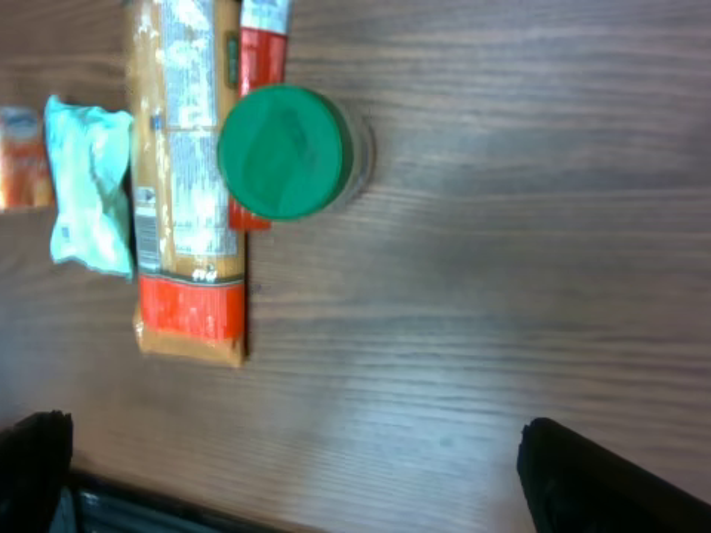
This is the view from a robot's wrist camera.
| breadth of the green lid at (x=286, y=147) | 65 millimetres |
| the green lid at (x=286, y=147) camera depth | 231 millimetres |
